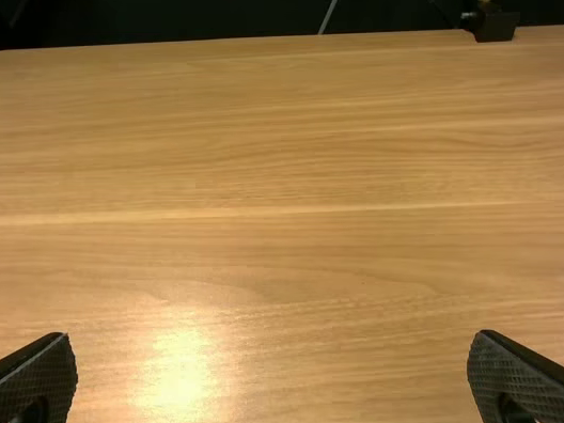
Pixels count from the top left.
(1) What distance separates the surface at (x=424, y=75) from the camera (centimetres)?
Solution: 47.1 cm
(2) What distance separates the surface at (x=518, y=394) from the camera (centimetres)?
Solution: 6.8 cm
(3) What distance separates the surface at (x=434, y=416) from the camera (centimetres)?
Solution: 20.1 cm
(4) What distance separates the surface at (x=380, y=94) from the camera (centimetres)?
Solution: 44.0 cm
(5) What distance separates the surface at (x=229, y=199) from the camera (centimetres)?
Solution: 32.3 cm
